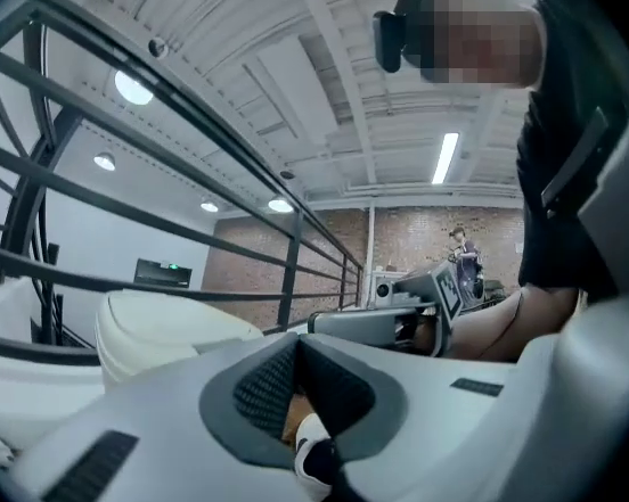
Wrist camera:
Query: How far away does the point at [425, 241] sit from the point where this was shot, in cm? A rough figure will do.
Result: Roughly 387 centimetres.
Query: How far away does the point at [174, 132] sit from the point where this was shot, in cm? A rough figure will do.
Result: Roughly 271 centimetres.
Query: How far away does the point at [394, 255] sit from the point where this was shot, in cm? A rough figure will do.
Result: Roughly 408 centimetres.
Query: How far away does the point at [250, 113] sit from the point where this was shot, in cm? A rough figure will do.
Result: Roughly 253 centimetres.
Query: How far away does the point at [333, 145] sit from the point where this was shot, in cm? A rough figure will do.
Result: Roughly 328 centimetres.
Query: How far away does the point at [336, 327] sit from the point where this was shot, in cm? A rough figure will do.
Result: Roughly 15 centimetres.
